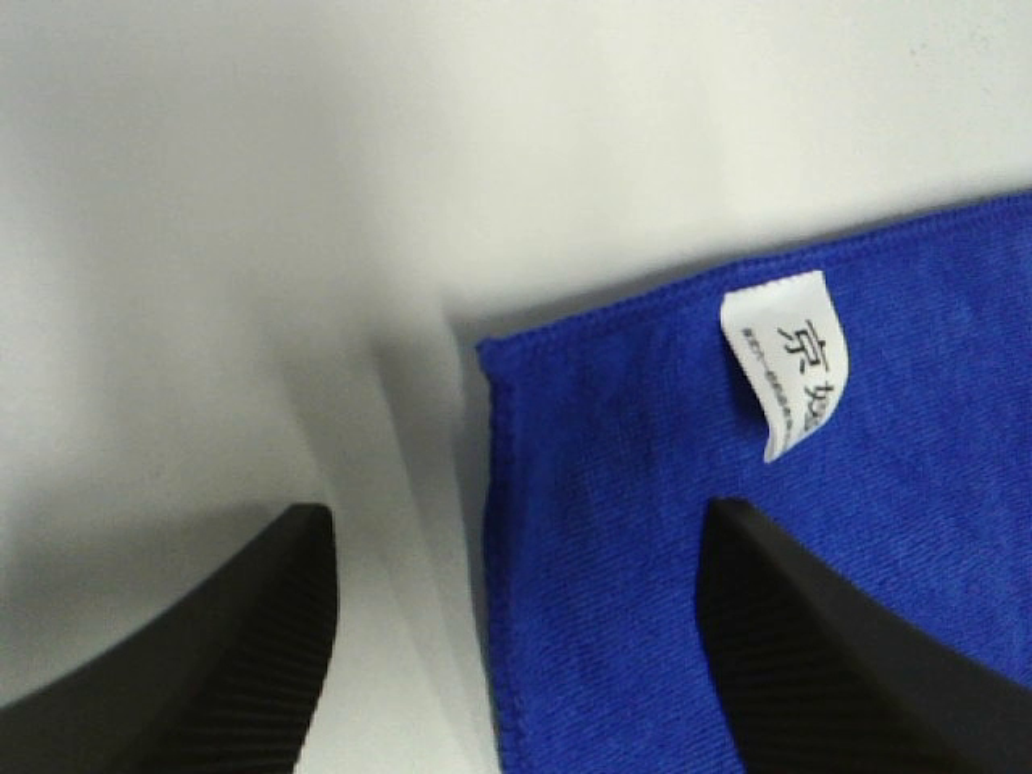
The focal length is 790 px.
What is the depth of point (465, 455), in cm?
13.7
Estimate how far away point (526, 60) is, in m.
0.139
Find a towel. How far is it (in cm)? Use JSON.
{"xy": [645, 534], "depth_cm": 14.8}
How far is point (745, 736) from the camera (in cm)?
10.3
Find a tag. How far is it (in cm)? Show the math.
Position in the image: (786, 363)
Edges: (766, 283), (815, 430)
Size in the image = √((815 - 766)² + (430 - 283)²) = 155 px
Actual size ≈ 3.0 cm
Distance = focal length · actual size / size in the image = 790 · 3.0 / 155 = 15.3 cm
